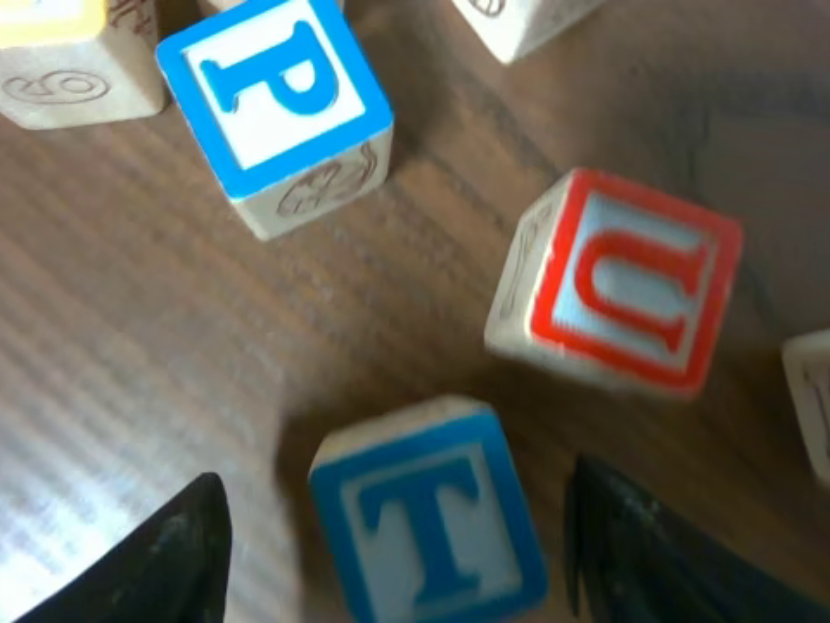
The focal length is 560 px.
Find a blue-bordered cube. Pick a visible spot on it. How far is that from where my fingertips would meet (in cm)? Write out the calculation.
Where the fingertips would meet: at (382, 515), depth ≈ 9.5 cm
Blue-bordered cube: at (417, 494), depth ≈ 8.4 cm
Ahead = object depth - fingertip depth = 8.4 - 9.5 = -1.1 cm
Right of the fingertips ≈ 0.5 cm
Down from the fingertips ≈ -0.7 cm
Total distance = √(ahead² + right² + down²) = √((-1.1)² + 0.5² + (-0.7)²) = 1.4 cm
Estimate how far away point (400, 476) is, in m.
0.085
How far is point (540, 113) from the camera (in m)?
0.123
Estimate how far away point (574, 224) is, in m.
0.090
